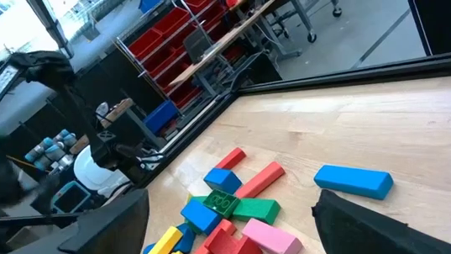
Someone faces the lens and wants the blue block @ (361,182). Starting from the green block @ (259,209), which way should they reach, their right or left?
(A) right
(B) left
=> (B)
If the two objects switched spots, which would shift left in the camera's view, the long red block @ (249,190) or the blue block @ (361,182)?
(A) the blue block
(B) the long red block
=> (A)
